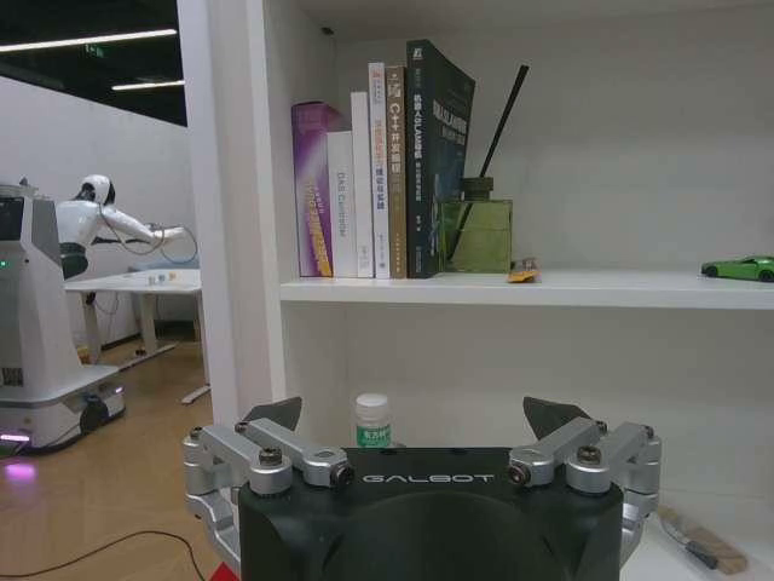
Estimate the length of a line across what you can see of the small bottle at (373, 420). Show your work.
Physical span ≈ 4.0 cm
Opposite edges: (356, 420), (390, 420)
Span in pixels = 390 - 356 = 34 px
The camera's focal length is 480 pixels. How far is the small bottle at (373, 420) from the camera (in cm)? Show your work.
Depth = focal length × physical span / span in pixels = 480 × 4.0 / 34 = 56.5 cm
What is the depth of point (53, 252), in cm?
237.9
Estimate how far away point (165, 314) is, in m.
4.470
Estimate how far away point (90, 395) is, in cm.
255.9
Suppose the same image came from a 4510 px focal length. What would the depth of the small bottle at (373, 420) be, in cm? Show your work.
Depth = focal length × physical span / span in pixels = 4510 × 4.0 / 34 = 530.6 cm
